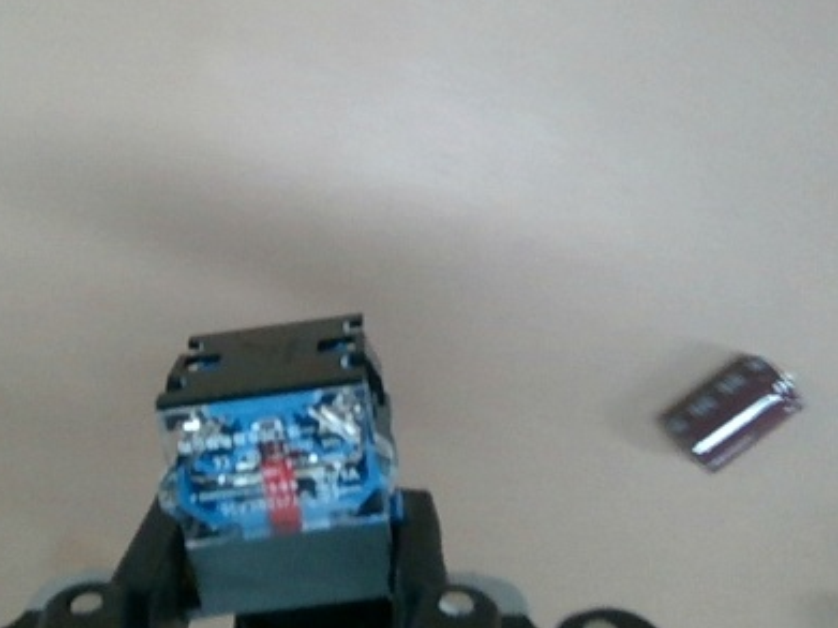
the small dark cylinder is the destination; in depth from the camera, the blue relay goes farther
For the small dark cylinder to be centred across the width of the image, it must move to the left.
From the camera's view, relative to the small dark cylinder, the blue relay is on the left.
